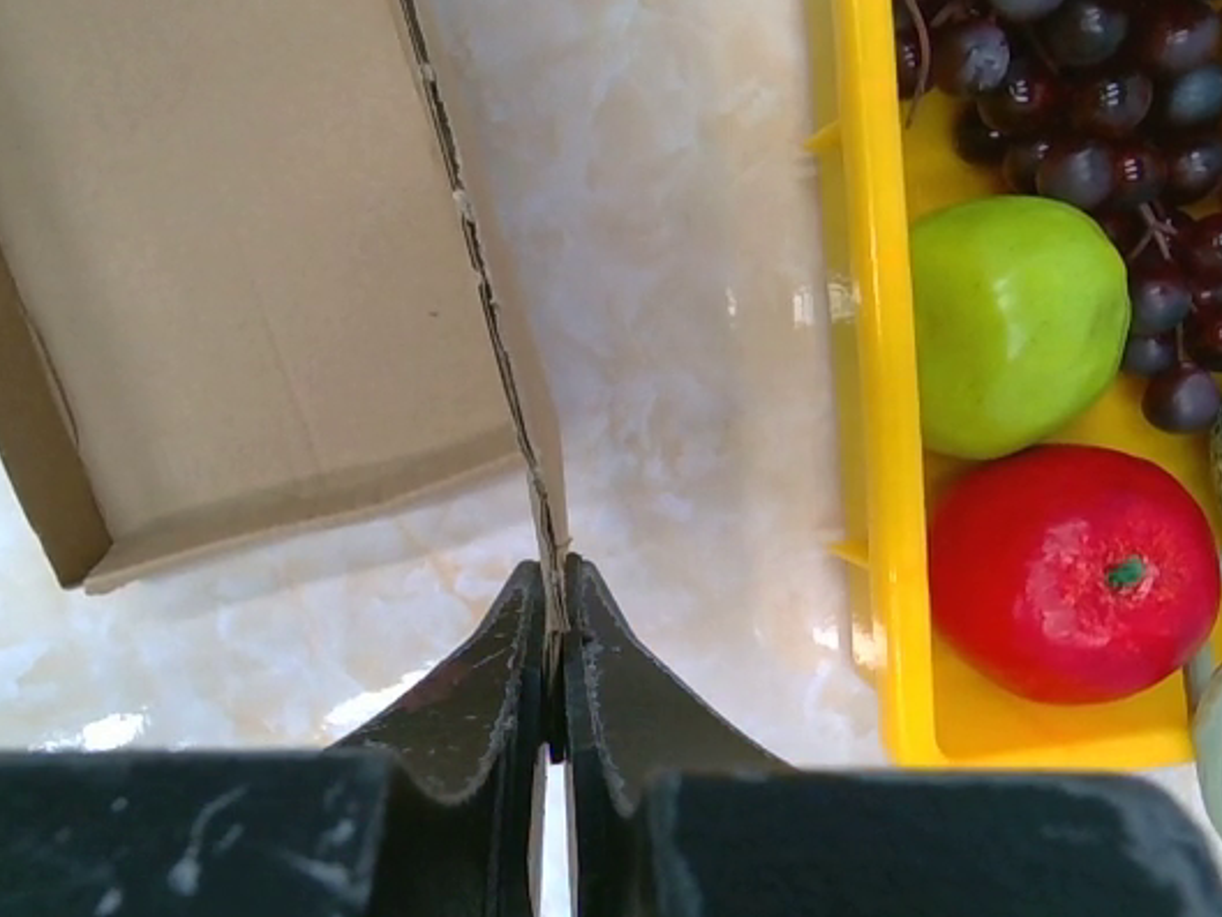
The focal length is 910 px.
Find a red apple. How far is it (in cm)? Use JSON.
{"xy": [1077, 578], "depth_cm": 23.4}
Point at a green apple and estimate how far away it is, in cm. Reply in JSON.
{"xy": [1015, 273], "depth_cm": 23.0}
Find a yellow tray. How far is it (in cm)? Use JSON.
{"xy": [943, 717], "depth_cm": 25.9}
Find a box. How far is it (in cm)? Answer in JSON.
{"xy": [169, 128], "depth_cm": 25.9}
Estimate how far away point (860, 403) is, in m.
0.27
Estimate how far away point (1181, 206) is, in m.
0.27
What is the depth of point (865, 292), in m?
0.23
